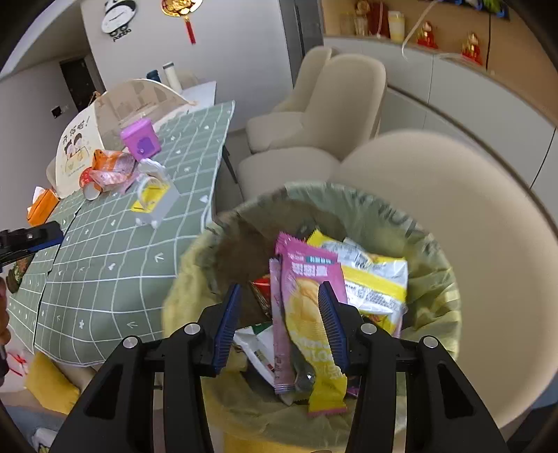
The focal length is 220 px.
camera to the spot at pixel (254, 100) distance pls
Somewhere near 1835 millimetres.

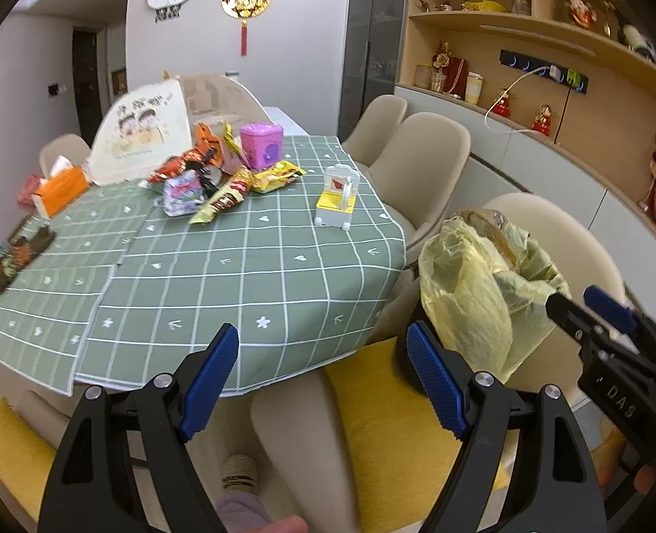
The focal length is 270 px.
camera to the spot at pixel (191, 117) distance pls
Somewhere near 734 millimetres.

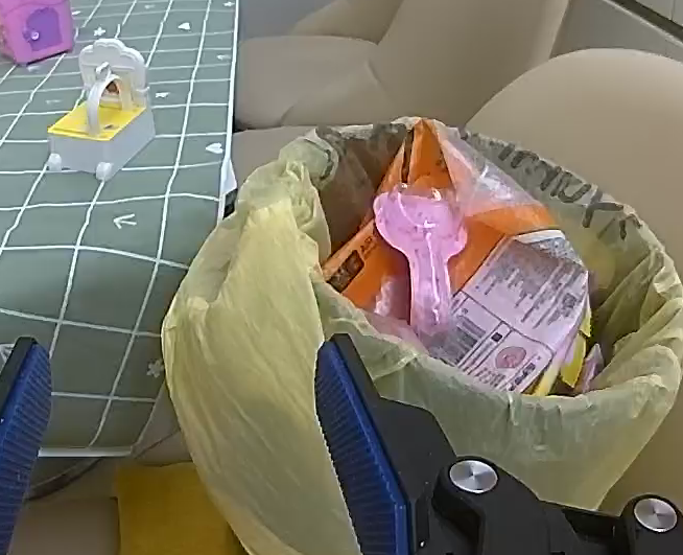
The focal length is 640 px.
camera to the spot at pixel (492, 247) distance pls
Somewhere near 328 millimetres.

